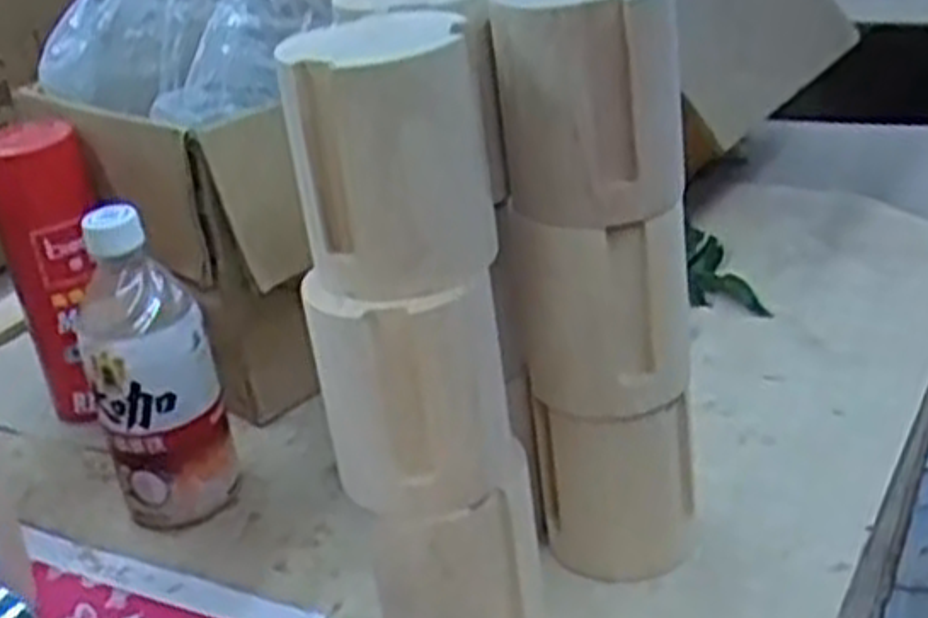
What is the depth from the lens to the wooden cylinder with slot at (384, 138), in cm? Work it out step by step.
Opposite edges: (364, 16), (417, 297)
Real size across the line of sight ≈ 11.7 cm
Size in pixels = √((417 − 364)² + (297 − 16)²) = 286 px
Focal length ≈ 1200 px
Distance = focal length × real size / size in pixels = 1200 × 11.7 / 286 = 49.1 cm
